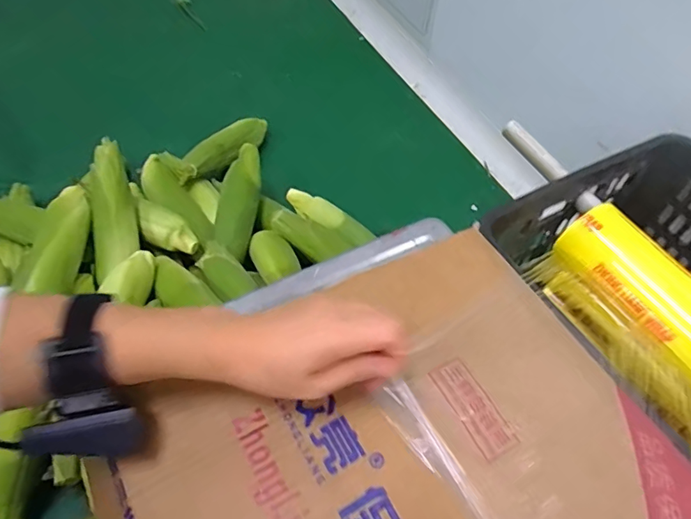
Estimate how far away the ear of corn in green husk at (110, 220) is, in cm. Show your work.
Opposite edges: (102, 138), (119, 263)
Actual span ≈ 17.4 cm
Span in the image = √((119 − 102)² + (263 − 138)²) = 126 px
Focal length ≈ 500 px
Depth = focal length × actual span / span in the image = 500 × 17.4 / 126 = 69.0 cm
